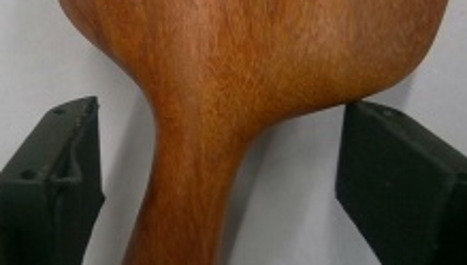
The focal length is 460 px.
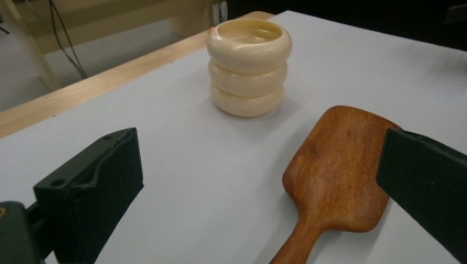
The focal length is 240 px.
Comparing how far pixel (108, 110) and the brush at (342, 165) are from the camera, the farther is pixel (108, 110).
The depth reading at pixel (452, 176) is 0.066 m.
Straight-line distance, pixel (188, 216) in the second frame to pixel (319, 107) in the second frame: 0.232 m.
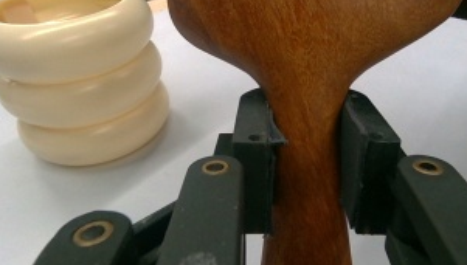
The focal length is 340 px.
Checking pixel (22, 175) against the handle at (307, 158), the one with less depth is the handle at (307, 158).
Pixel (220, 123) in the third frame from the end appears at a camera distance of 0.078 m.
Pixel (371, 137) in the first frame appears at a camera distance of 0.088 m.
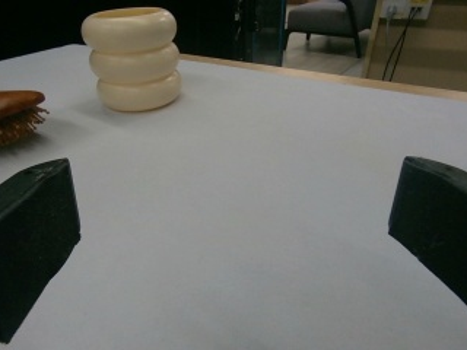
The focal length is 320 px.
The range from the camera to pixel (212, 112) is 0.355 m.
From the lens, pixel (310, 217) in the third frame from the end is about 0.185 m away.
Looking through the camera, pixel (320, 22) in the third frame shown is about 0.074 m away.
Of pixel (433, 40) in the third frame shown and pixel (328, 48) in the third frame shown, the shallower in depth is pixel (328, 48) in the third frame shown.
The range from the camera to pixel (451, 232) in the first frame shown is 0.073 m.
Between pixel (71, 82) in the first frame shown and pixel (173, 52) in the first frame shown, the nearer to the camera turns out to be pixel (173, 52) in the first frame shown.
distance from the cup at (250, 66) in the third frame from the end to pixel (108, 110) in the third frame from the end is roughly 0.209 m
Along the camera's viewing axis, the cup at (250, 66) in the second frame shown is 0.265 m out.
